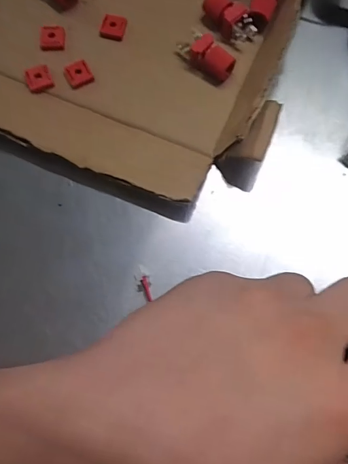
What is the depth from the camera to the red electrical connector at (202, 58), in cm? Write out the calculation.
Edges: (180, 44), (225, 81)
Actual size across the line of sight ≈ 3.2 cm
Size in the image = √((225 - 180)² + (81 - 44)²) = 58 px
Focal length ≈ 400 px
Distance from the camera = focal length · actual size / size in the image = 400 · 3.2 / 58 = 22.1 cm
